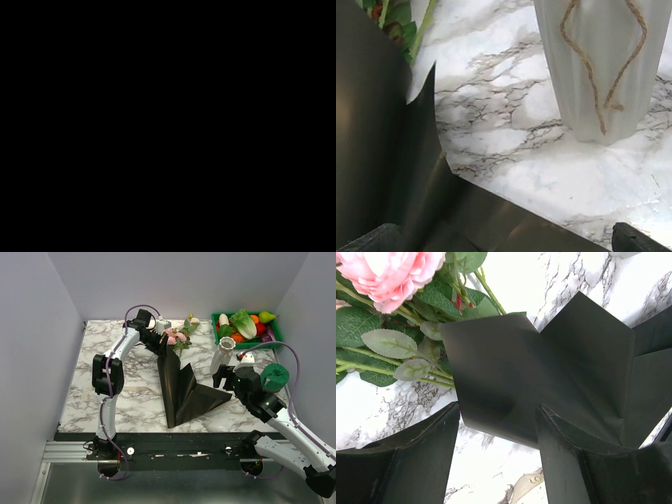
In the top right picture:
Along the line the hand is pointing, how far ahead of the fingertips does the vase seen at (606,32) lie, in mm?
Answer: ~103 mm.
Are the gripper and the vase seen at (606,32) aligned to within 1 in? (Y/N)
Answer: N.
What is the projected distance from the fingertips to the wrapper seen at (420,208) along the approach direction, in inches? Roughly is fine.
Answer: ~5 in.
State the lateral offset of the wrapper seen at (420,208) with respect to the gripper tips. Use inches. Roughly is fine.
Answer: 3 in to the left.
